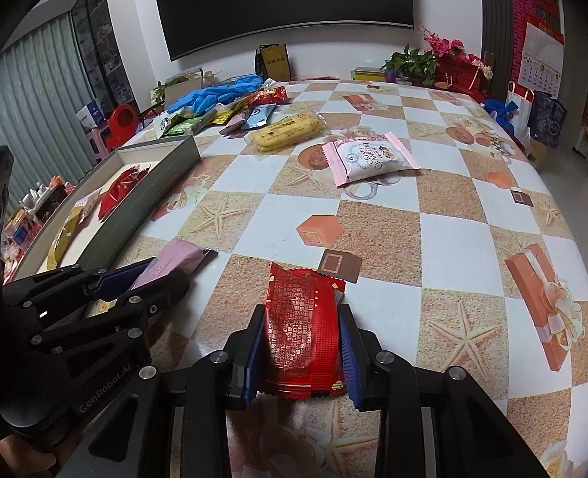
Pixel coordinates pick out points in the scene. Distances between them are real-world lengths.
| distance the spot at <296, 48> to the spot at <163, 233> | 167.4 centimetres |
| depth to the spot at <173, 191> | 23.6 centimetres |
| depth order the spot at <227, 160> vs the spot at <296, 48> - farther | the spot at <296, 48> |
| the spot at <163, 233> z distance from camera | 19.2 centimetres |
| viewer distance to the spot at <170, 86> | 139.4 centimetres |
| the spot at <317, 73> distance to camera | 136.6 centimetres |
